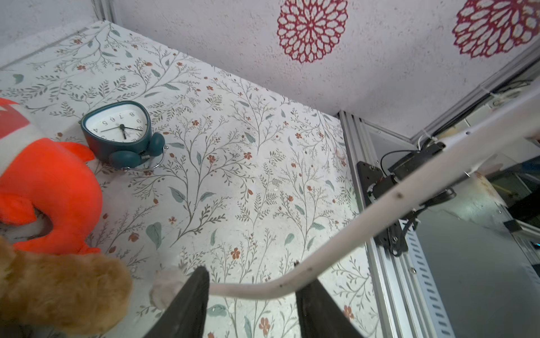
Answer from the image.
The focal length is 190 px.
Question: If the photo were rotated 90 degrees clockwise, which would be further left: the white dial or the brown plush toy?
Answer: The brown plush toy

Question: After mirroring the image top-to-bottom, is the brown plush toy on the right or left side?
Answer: Left

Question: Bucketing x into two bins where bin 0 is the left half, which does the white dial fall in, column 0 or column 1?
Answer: Column 0

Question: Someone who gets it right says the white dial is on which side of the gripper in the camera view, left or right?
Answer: Left

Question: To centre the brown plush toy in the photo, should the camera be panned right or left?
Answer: Left

